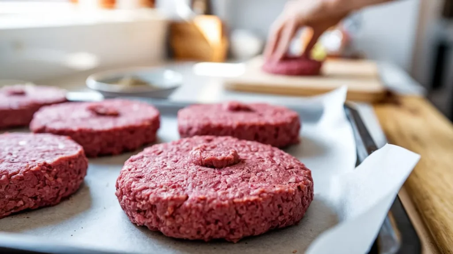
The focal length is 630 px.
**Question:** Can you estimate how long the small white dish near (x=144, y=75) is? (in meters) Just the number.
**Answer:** 0.150

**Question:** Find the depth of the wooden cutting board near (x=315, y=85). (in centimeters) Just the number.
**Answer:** 106.3

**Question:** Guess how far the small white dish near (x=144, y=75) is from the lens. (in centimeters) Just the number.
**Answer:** 101.6

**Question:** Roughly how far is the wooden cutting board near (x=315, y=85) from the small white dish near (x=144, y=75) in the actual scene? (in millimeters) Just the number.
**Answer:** 286

